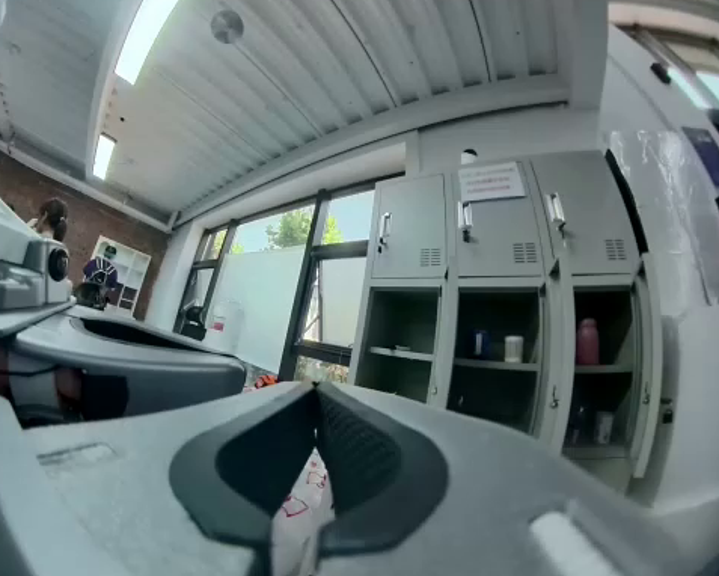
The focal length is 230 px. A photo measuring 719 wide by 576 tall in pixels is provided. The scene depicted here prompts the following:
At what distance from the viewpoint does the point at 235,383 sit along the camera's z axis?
99 millimetres

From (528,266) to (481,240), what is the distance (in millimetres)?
163

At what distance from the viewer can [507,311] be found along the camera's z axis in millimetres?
829

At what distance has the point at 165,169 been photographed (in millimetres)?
2206

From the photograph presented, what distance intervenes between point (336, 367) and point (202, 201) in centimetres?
331.5

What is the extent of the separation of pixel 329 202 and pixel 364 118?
2.883ft

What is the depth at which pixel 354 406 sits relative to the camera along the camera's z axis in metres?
0.090

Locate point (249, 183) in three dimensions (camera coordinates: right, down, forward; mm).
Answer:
(-1278, -1242, 2309)

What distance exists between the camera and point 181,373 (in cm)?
7.6

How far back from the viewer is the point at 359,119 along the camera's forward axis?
168.6cm

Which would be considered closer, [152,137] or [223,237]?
[152,137]

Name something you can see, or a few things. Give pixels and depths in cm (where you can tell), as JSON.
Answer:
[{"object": "grey metal locker bank", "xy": [513, 290], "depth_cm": 63.8}, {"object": "pink bottle", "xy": [587, 341]}]

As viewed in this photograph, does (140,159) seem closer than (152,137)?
No

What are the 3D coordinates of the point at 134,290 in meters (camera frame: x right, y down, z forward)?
(-4.089, 0.140, 2.987)

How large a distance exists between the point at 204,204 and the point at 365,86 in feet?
9.759

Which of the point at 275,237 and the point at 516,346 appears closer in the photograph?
the point at 516,346

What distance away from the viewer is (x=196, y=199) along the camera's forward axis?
299.5cm

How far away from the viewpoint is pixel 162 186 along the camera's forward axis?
2571mm
